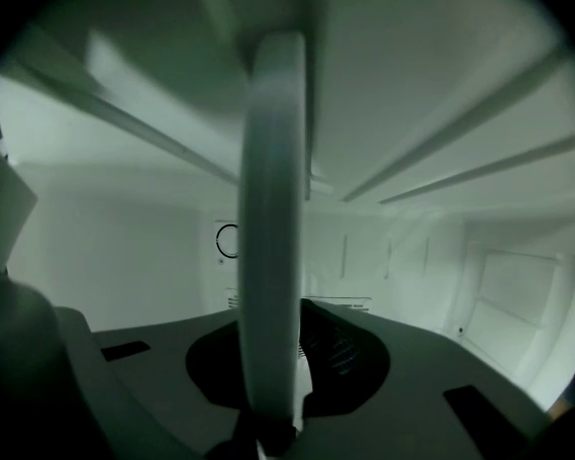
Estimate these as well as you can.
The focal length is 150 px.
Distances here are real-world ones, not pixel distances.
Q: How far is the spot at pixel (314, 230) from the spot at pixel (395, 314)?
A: 169 millimetres
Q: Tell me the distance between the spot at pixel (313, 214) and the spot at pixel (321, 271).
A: 70 millimetres
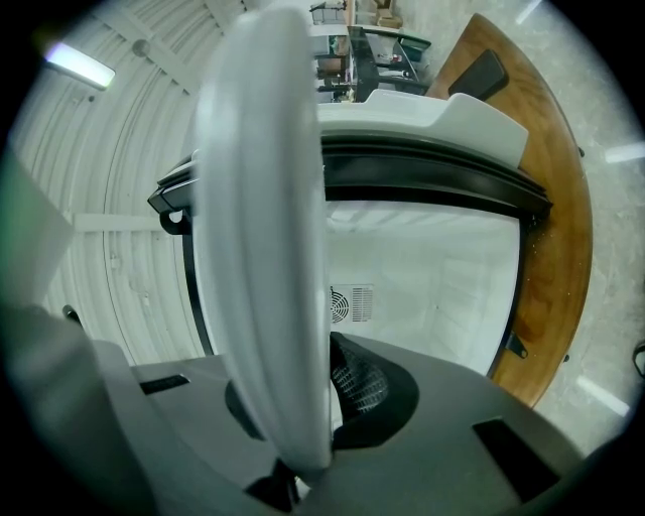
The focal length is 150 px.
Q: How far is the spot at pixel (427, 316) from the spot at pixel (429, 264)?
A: 134 millimetres
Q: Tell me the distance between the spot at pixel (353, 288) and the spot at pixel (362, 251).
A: 89 millimetres
